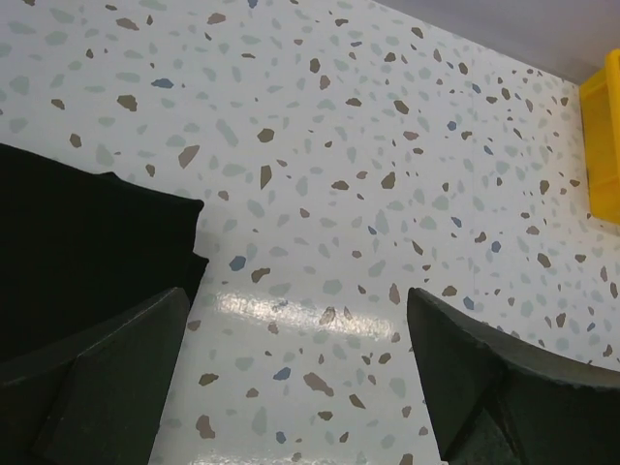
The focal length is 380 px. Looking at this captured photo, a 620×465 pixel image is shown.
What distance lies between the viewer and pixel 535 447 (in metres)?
0.066

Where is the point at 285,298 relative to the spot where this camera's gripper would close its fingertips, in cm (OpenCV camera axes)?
(-2.0, 3.2, 19.1)

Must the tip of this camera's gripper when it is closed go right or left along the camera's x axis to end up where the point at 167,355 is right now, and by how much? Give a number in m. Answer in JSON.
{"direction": "left", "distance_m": 0.043}

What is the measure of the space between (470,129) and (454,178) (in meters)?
0.080

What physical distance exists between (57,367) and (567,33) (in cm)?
68.1

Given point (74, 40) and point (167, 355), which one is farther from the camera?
point (74, 40)

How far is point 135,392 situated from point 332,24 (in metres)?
0.460

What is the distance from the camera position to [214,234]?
33.6 cm

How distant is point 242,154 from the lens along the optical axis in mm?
366

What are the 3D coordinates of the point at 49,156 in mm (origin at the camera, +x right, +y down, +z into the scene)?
(-223, -66, 312)

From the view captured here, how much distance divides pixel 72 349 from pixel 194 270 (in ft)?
0.745

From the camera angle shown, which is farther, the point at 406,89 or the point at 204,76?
the point at 406,89

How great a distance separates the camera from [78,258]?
250mm

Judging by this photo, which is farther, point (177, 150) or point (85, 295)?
point (177, 150)

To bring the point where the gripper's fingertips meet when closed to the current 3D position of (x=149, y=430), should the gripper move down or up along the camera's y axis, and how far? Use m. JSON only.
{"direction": "down", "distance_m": 0.035}

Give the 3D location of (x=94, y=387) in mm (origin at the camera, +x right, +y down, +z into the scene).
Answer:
(-51, 35, 85)

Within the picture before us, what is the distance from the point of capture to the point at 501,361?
0.255 feet

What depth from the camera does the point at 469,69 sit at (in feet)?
1.645

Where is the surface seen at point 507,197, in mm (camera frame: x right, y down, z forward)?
(233, -47, 458)

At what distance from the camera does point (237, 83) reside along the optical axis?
1.268 ft

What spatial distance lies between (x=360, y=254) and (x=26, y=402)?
12.75 inches

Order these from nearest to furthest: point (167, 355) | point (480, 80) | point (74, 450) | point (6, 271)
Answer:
1. point (74, 450)
2. point (167, 355)
3. point (6, 271)
4. point (480, 80)

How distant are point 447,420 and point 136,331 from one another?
0.092 meters

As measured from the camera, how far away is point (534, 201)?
470 mm

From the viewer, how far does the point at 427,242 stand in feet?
1.323

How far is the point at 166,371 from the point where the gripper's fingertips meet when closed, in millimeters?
52

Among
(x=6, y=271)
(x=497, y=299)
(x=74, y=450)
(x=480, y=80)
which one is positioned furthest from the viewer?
(x=480, y=80)
